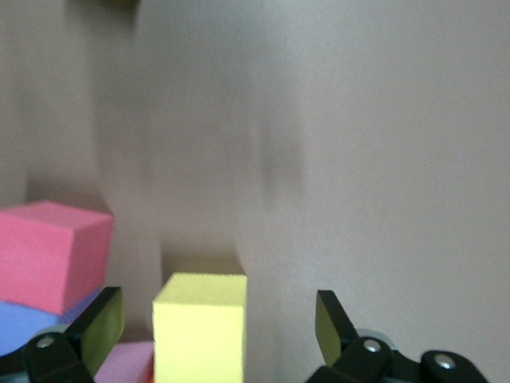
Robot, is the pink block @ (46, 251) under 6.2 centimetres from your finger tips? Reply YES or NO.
NO
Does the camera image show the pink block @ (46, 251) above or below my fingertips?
Above
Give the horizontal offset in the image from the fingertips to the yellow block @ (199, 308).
Left 1.5 centimetres
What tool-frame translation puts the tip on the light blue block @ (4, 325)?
Left 13.6 centimetres, down 3.0 centimetres, forward 3.5 centimetres
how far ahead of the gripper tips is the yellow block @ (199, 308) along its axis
3.4 centimetres
